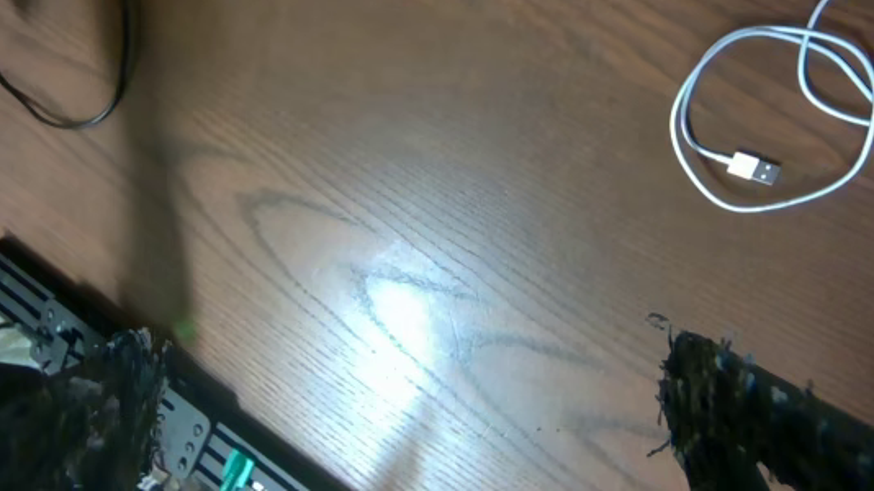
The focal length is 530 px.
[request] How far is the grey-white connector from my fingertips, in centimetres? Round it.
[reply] 32
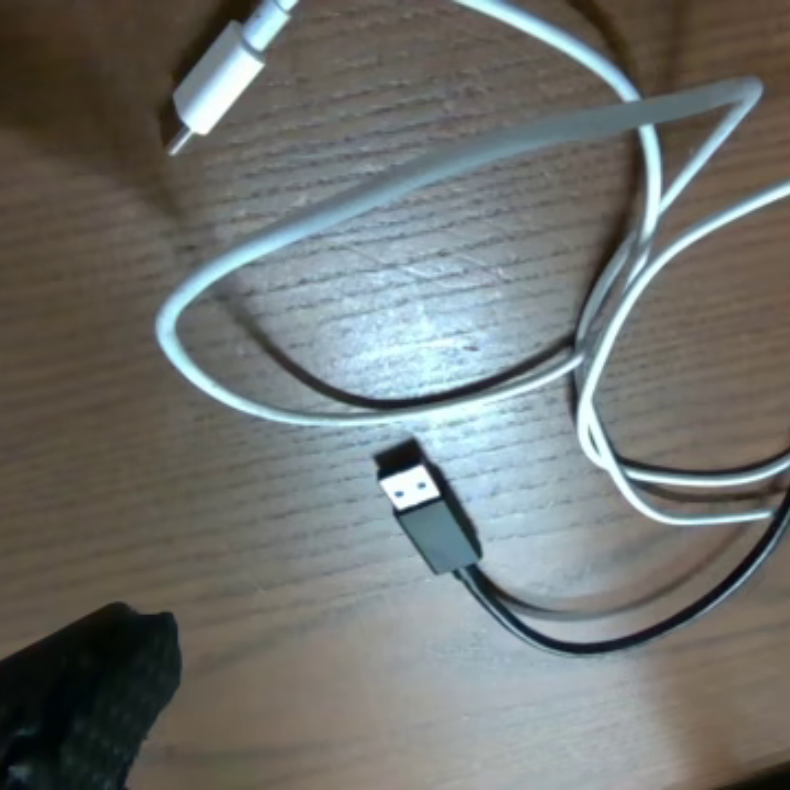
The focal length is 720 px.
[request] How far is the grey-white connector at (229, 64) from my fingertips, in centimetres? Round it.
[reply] 10
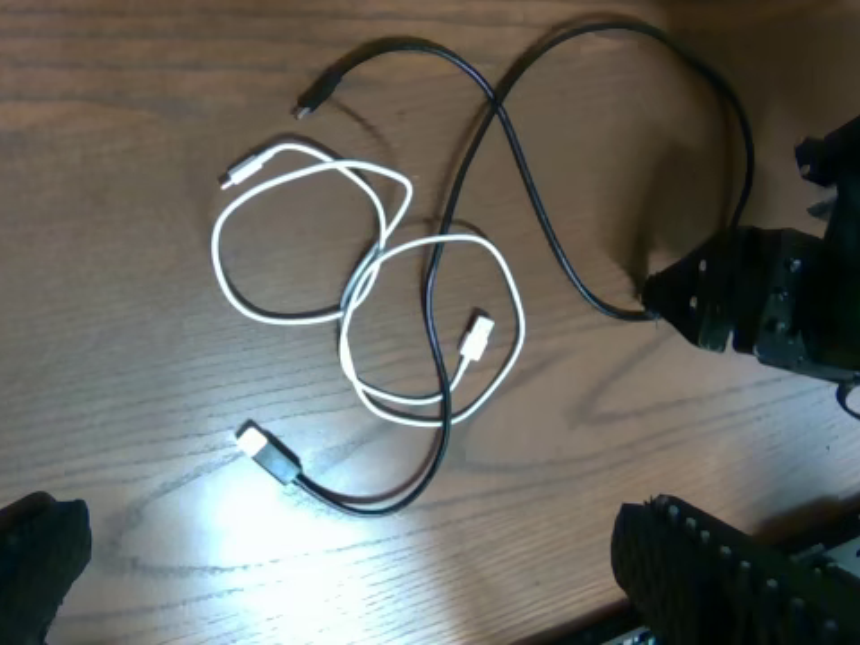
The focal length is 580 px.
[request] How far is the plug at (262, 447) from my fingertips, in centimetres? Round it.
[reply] 24
